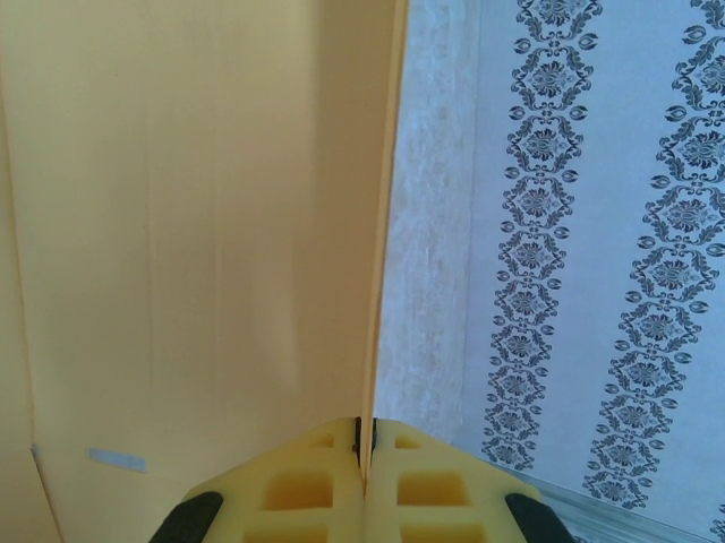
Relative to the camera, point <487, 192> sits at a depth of 483 millimeters.
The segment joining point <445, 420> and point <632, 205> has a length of 322 millimeters.
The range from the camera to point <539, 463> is 592 millimeters.
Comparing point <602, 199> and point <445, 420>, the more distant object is point <445, 420>.
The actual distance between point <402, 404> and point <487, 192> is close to 242 millimeters.
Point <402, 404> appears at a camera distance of 409 millimeters.
